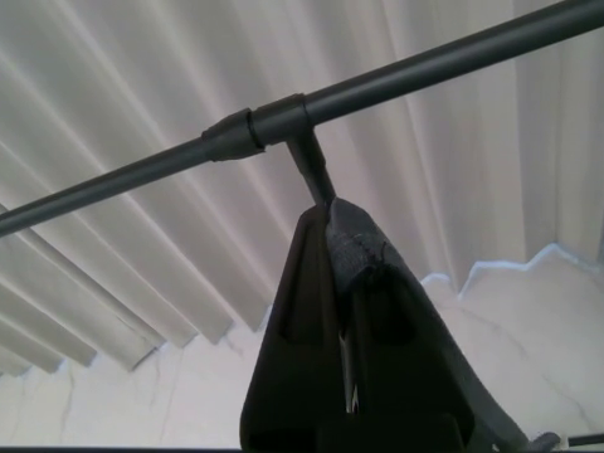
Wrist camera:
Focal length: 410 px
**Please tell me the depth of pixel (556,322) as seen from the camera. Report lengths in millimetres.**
Pixel (556,322) sits about 1228 mm away.

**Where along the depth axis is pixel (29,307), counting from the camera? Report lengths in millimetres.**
I'd say 1565 mm.

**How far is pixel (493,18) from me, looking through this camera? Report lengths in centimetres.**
About 83.7 cm.

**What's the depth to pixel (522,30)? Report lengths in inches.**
Its depth is about 9.6 in.

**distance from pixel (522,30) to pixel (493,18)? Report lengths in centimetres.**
My estimate is 72.0 cm.

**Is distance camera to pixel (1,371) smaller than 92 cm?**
No.

